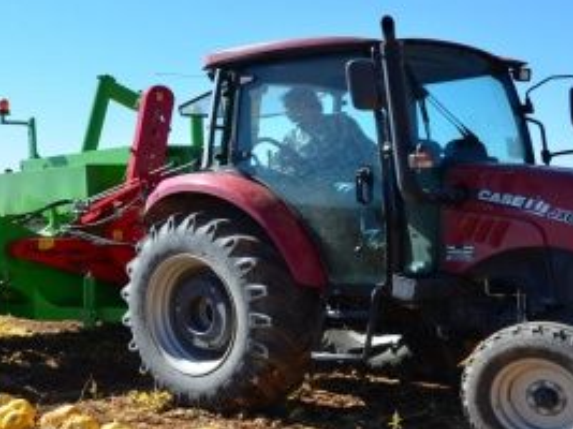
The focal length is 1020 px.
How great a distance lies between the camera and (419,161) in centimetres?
512

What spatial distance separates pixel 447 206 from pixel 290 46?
4.38 ft

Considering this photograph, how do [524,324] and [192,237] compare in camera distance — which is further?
[192,237]

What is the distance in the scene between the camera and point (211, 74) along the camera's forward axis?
6.29m

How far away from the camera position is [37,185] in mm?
8847

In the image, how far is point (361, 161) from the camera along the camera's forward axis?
5.60m

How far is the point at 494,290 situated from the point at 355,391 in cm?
162

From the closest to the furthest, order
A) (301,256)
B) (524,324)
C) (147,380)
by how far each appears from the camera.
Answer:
(524,324) → (301,256) → (147,380)

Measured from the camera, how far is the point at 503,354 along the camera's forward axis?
4.74 metres

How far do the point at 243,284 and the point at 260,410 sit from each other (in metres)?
0.86

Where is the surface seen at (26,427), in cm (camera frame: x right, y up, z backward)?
(-143, -118, -556)

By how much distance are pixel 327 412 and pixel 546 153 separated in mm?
2074

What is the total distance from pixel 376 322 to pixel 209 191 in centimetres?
123

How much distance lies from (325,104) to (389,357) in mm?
1778

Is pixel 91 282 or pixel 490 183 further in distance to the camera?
pixel 91 282

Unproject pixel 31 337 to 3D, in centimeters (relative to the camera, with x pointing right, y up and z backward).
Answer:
(-233, -113, -922)

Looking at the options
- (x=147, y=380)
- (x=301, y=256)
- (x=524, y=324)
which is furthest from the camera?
(x=147, y=380)

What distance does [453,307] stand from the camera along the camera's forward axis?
550 cm

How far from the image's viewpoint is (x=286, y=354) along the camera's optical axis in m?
5.64

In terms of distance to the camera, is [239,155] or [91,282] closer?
[239,155]

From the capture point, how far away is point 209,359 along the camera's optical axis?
6201 millimetres

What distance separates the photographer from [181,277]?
6301 millimetres

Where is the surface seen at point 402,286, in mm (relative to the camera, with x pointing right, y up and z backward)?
(601, -374, -5321)
